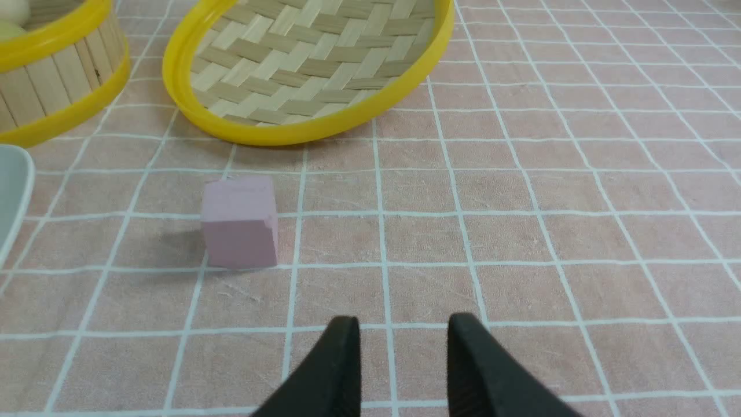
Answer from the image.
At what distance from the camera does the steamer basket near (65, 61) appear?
34.5 cm
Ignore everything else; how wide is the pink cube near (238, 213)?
3.5 cm
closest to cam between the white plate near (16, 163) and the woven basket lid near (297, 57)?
the white plate
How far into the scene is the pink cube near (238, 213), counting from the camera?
25.6 cm
